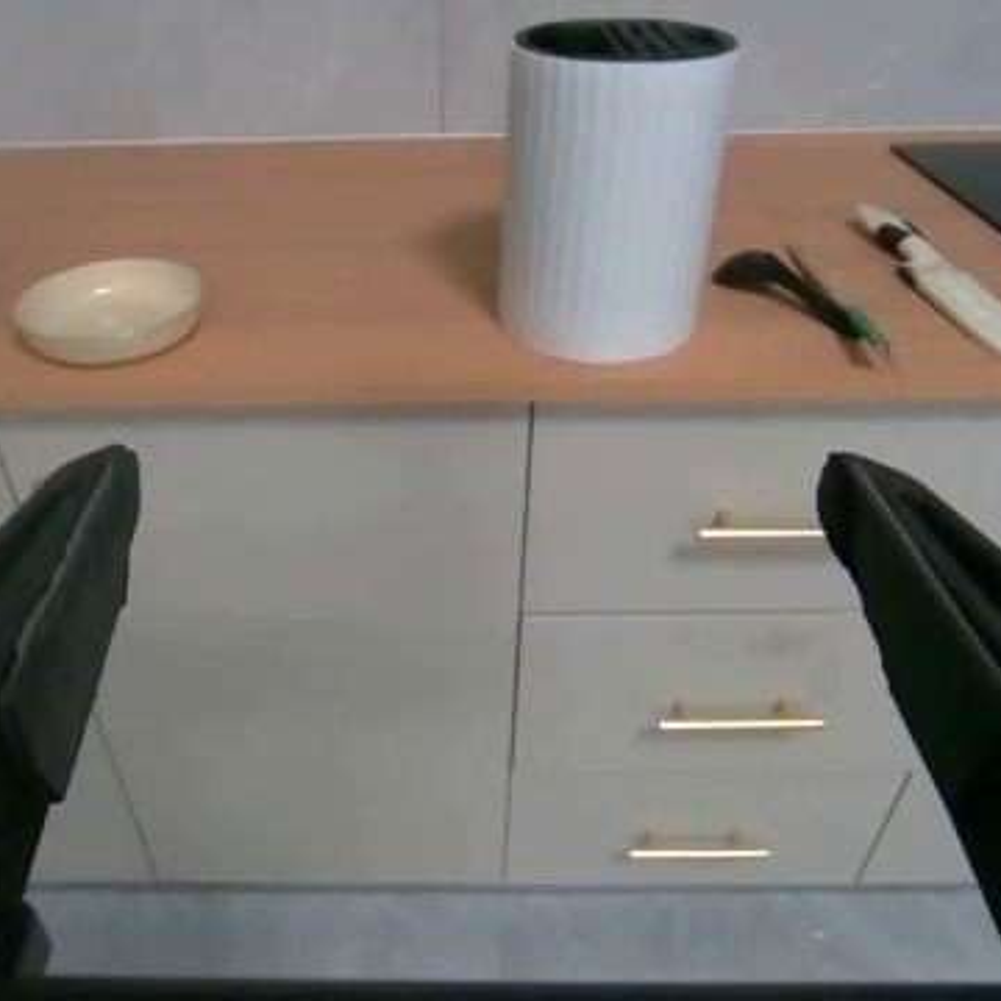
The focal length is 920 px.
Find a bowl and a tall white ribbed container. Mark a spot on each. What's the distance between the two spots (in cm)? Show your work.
Bowl: at (79, 310), depth ~ 65.5 cm
Tall white ribbed container: at (618, 120), depth ~ 50.0 cm
Offset in the image plane ~ 36.3 cm
Depth offset = 65.5 - 50.0 = 15.5 cm
Total distance = sqrt(offset in the image plane**2 + depth offset**2) = sqrt(36.3**2 + 15.5**2) = 39.5 cm
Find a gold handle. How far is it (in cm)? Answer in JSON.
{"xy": [785, 721], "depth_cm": 78.2}
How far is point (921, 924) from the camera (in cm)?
101.6
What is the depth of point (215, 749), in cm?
83.8
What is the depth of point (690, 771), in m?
0.85
